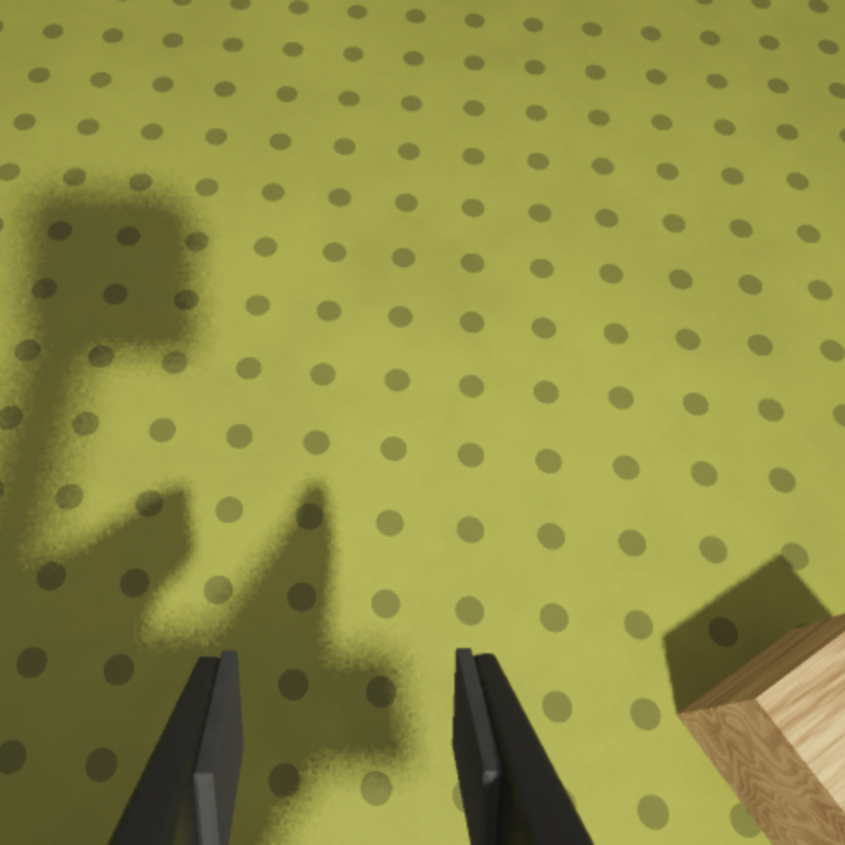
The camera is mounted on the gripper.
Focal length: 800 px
In order to align with point <73, 525>, should the arm translate left or right?
Left
Would the gripper still be short of point <617, 662> after advancing 4.8 centimeters in the direction it points?
Yes
How far away does point <73, 525> sit from the point where this was shot? Report lengths in centimetres.
~24.3 centimeters
For alignment with point <617, 662>, what lateral step should the arm take? Report lengths in centimetres.
Right: 7.9 centimeters
